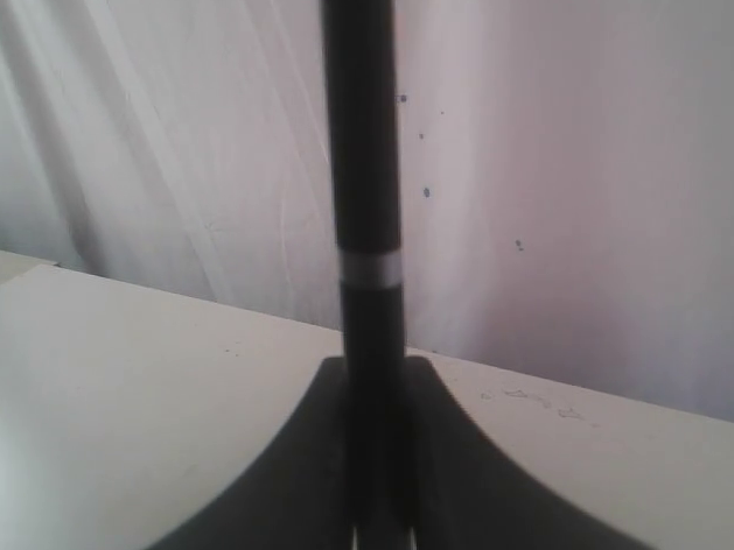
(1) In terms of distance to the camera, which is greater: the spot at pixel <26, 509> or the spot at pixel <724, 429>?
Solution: spot at pixel <26, 509>
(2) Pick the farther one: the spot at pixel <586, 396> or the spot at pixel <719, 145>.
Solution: spot at pixel <586, 396>
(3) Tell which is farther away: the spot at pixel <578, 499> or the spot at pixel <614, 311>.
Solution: spot at pixel <614, 311>
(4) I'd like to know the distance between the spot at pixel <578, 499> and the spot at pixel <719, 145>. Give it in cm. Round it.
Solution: 28
